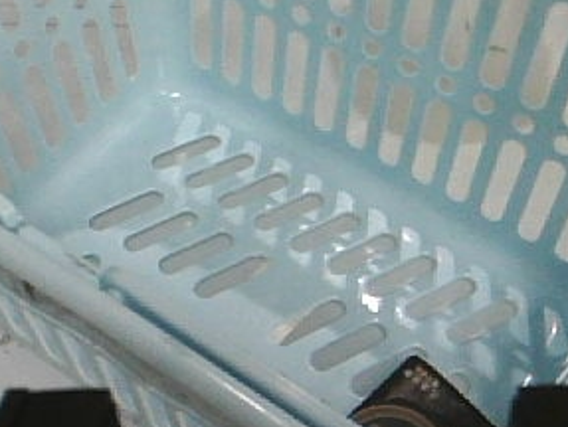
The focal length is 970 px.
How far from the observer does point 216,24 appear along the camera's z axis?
480 mm

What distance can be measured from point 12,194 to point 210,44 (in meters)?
0.123

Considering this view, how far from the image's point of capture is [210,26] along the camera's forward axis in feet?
1.590

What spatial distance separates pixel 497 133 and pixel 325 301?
0.366 ft

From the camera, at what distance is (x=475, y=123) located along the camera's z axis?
0.428 metres

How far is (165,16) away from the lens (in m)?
0.488

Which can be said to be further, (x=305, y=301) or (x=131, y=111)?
(x=131, y=111)

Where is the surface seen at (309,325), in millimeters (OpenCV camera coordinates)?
(12, 51, 447)

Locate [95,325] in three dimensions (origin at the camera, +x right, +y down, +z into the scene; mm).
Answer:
(-48, 28, 248)

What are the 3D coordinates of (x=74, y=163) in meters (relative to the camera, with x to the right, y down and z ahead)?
(-0.105, -0.025, 0.491)

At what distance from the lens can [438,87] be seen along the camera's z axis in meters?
0.421

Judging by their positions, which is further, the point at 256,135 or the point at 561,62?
the point at 256,135

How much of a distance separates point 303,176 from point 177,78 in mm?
88

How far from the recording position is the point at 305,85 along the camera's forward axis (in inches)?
18.59

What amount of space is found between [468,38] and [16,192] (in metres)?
0.222

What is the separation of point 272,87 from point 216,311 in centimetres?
11.8

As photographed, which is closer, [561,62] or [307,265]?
[561,62]

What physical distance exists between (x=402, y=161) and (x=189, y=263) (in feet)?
0.374

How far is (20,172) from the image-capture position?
0.463m

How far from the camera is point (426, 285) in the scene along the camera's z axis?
1.516ft

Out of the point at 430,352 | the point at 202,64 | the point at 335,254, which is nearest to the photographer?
the point at 430,352

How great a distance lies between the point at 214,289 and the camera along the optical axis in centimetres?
45.8

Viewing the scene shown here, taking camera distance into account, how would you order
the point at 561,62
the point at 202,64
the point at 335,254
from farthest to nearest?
the point at 202,64, the point at 335,254, the point at 561,62
